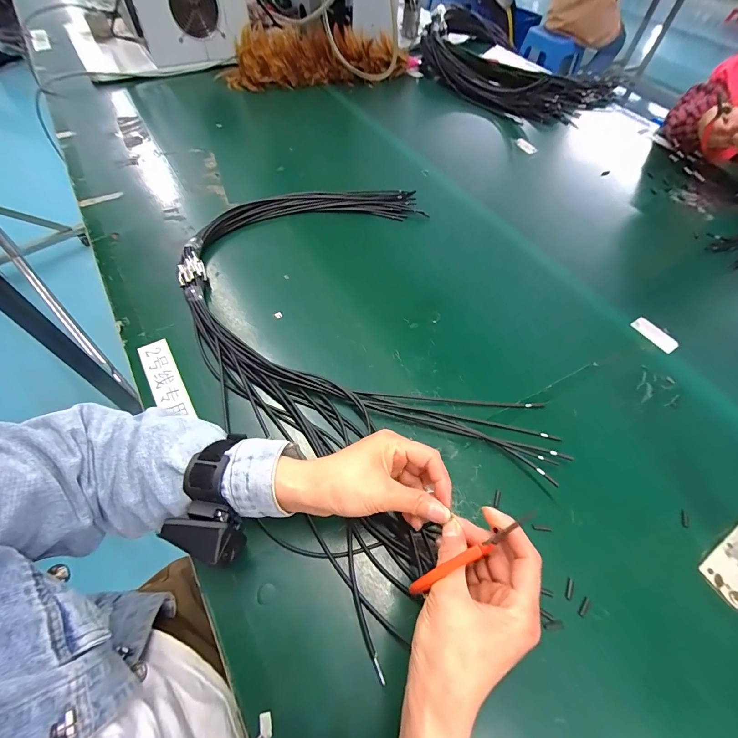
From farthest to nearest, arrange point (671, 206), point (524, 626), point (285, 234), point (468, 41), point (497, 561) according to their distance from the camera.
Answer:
point (468, 41) → point (671, 206) → point (285, 234) → point (497, 561) → point (524, 626)

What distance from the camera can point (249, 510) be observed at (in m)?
0.286

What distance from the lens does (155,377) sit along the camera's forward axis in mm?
417

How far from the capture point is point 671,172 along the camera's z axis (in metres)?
0.769

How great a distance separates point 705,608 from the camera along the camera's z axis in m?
0.318

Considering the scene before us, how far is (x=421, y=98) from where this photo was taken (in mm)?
1024

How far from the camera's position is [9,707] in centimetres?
17.8

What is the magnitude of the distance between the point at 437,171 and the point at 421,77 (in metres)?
0.518

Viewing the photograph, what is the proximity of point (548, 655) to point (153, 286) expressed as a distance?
628 millimetres

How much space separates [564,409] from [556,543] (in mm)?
155

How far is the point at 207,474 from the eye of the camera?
0.925 feet

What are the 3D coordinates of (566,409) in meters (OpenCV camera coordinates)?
(0.237, 0.049, 0.422)

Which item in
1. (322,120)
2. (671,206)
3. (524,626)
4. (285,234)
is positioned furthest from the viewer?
(322,120)

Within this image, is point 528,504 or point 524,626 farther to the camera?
point 528,504

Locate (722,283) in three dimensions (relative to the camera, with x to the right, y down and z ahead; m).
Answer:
(0.837, -0.202, 0.833)

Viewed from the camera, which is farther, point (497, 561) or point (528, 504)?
point (528, 504)

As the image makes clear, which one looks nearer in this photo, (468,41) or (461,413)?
(461,413)

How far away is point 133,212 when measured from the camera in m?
0.599

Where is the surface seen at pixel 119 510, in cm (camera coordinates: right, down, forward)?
(-21.4, 12.2, 30.2)

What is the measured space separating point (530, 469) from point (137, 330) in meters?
0.505

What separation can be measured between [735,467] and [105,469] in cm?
64.1

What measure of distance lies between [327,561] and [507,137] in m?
0.991

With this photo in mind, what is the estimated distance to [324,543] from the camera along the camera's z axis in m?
0.329
